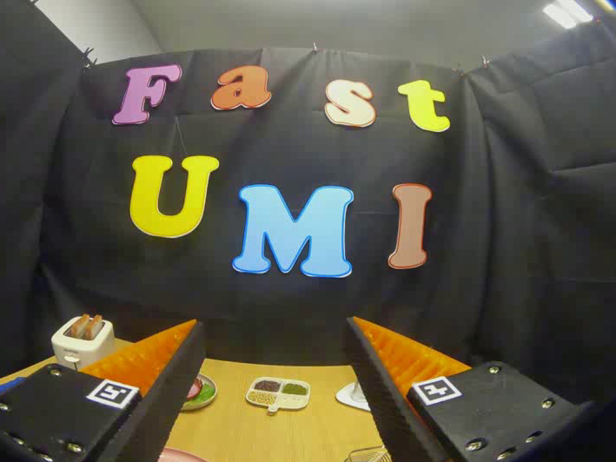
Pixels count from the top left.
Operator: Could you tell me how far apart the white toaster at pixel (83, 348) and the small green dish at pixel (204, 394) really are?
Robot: 0.30 m
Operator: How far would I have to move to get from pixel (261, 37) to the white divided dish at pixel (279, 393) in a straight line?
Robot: 1.69 m
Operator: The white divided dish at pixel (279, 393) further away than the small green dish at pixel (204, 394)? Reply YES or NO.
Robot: YES
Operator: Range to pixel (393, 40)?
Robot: 1.08 m
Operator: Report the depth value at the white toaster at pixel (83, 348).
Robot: 0.36 m
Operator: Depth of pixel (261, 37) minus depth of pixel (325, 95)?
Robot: 0.24 m
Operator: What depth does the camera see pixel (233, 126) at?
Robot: 0.78 m
